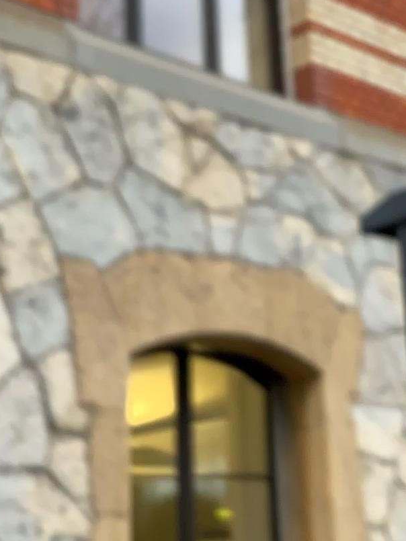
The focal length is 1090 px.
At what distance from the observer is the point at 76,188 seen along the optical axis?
16.4 feet

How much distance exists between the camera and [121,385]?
4.91 metres

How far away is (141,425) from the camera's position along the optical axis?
4.97 meters

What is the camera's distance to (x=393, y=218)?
1.96m

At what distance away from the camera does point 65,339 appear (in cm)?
479
